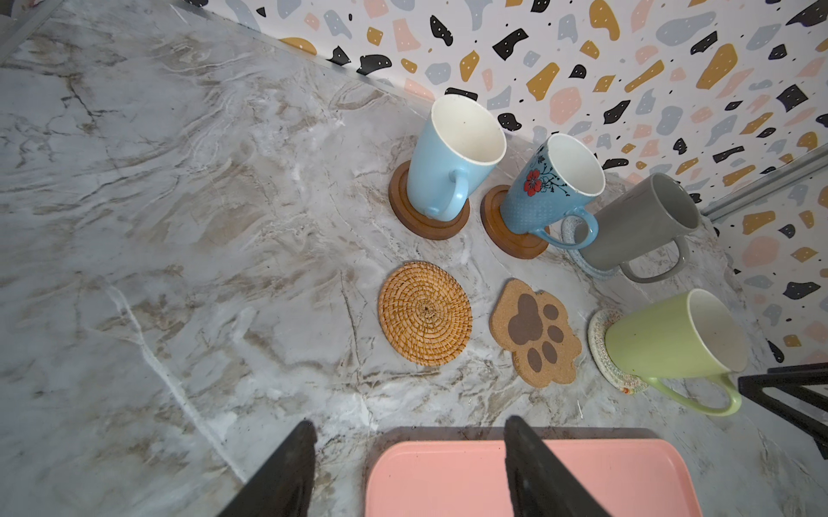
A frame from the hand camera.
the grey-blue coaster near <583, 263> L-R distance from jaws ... Right 26 centimeters.
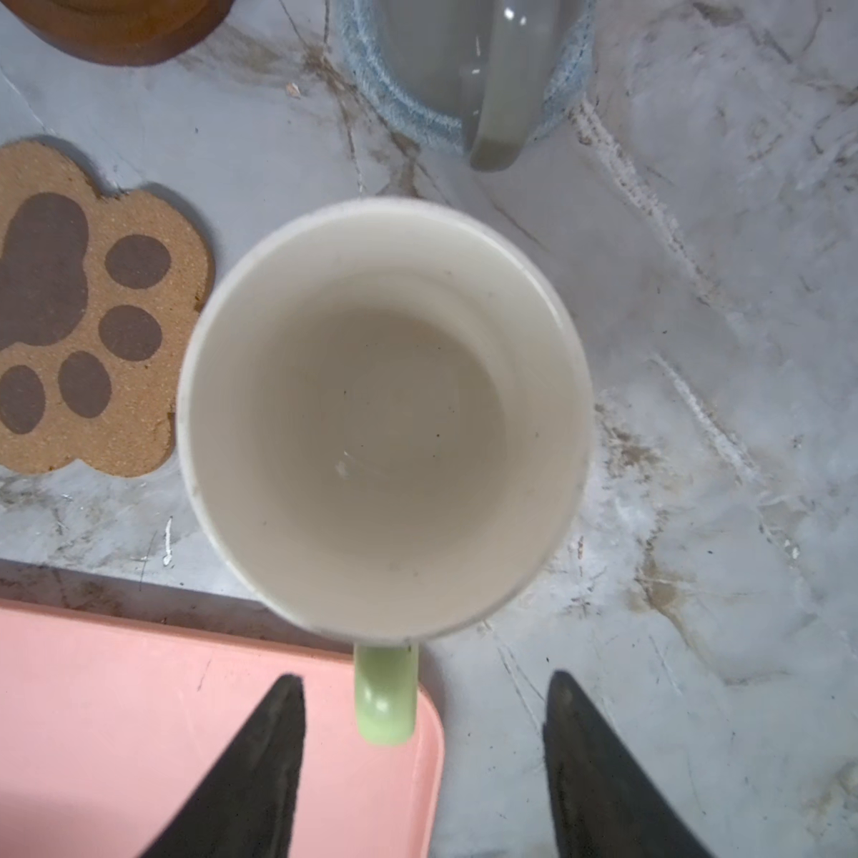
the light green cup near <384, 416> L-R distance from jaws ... Left 2 centimeters.
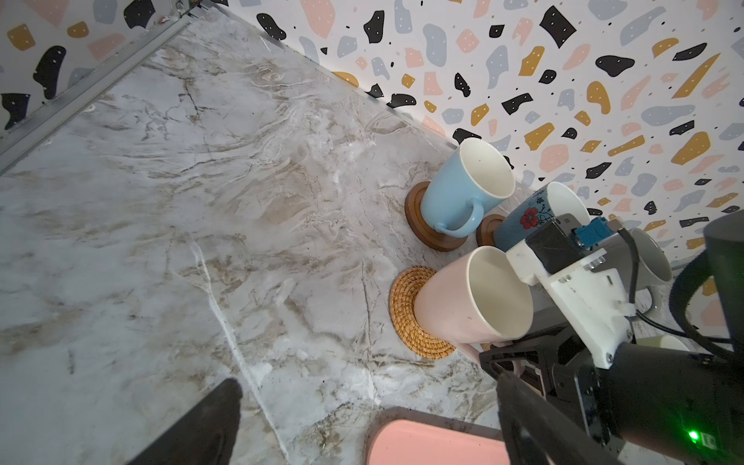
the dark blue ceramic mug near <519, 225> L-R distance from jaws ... Right 21 centimeters.
